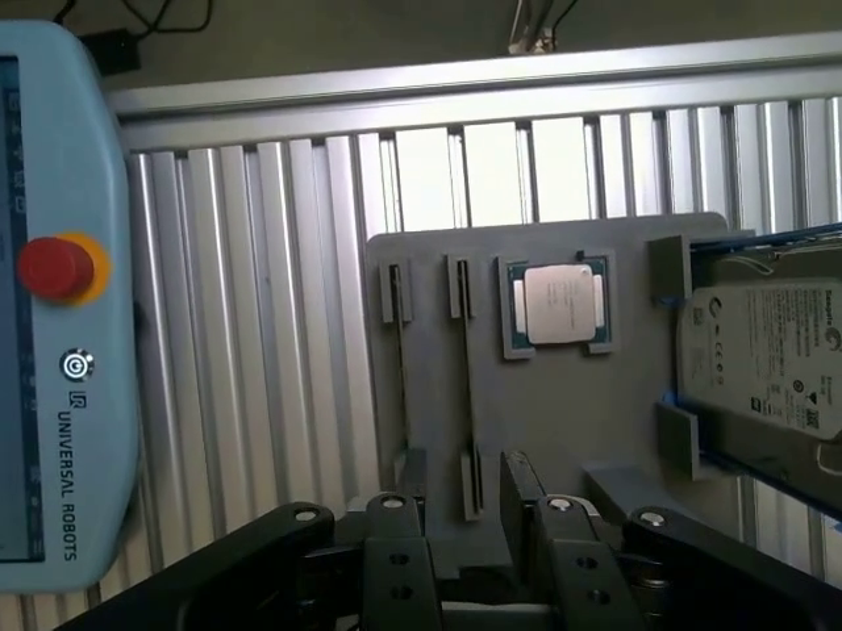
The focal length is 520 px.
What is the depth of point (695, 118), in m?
0.306
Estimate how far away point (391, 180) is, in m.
0.308
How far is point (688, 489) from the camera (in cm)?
30.3
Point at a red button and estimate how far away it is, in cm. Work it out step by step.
Position in the image: (54, 266)
Endpoints: (55, 237), (55, 300)
Size in pixels = 300 − 237 = 63 px
Real size ≈ 3.0 cm
Distance from the camera = focal length × real size / size in pixels = 520 × 3.0 / 63 = 24.8 cm
